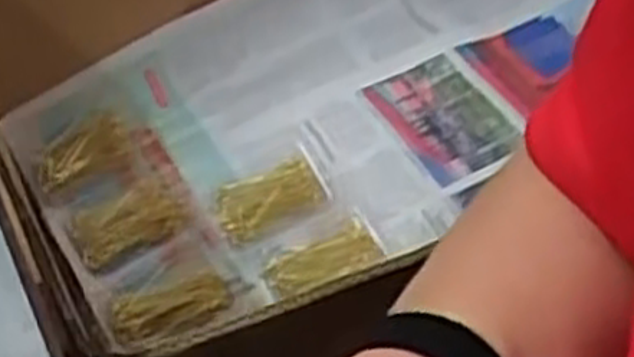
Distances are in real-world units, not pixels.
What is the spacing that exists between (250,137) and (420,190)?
0.128 meters

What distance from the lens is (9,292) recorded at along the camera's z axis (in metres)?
0.415

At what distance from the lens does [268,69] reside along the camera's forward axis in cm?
77.8

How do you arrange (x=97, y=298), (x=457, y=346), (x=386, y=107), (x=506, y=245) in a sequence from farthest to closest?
(x=386, y=107) > (x=97, y=298) > (x=506, y=245) > (x=457, y=346)

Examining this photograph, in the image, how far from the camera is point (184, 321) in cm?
66.9

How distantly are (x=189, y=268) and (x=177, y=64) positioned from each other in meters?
0.170

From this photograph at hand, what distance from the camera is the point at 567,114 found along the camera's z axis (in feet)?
1.313

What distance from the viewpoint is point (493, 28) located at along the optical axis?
823 mm

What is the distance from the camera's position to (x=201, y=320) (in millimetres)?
668

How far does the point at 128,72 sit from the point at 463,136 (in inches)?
9.66

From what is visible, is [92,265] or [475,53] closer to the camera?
[92,265]

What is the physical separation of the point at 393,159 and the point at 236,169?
0.107 m

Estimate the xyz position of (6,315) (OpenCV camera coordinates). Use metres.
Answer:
(-0.120, 0.053, 0.409)

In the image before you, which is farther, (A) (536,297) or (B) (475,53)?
(B) (475,53)

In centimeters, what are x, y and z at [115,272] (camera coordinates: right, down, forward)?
(-13.2, 6.2, 69.8)

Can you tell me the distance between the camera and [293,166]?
0.720 metres

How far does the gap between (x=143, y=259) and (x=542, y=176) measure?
1.181ft

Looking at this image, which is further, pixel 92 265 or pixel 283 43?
pixel 283 43

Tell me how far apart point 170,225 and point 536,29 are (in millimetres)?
315

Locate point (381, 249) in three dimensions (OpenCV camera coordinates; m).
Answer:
(0.042, 0.046, 0.702)

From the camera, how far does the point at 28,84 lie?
0.866m

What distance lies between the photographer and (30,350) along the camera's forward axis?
39.3cm

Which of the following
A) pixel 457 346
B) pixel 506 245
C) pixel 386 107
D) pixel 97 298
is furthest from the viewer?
pixel 386 107
